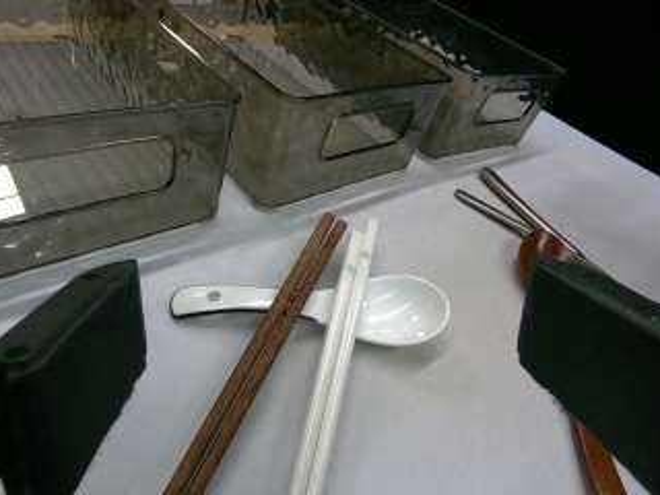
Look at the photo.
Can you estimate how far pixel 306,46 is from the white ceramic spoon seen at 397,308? approx. 32.3 cm
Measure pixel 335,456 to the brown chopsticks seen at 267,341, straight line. approx. 5.5 cm
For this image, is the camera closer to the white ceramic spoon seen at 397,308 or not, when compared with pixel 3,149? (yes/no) no
